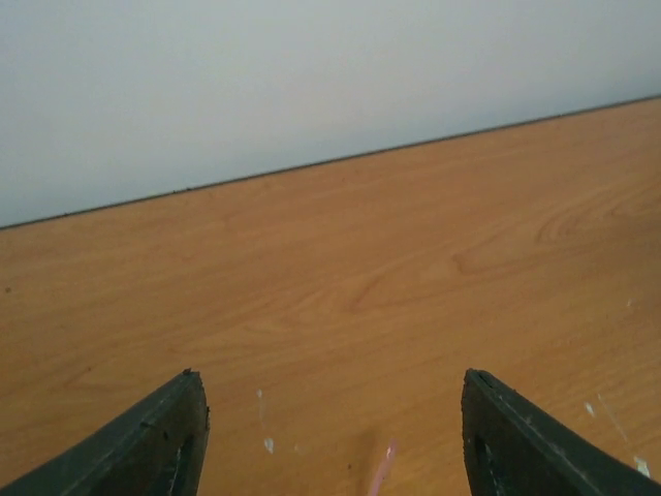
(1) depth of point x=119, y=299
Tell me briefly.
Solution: Looks like 32.6 cm.
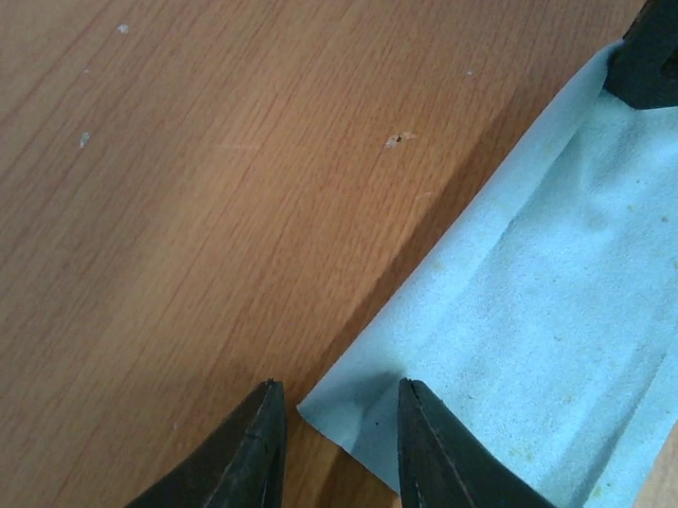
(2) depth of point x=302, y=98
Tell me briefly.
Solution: Looks like 11.5 cm.
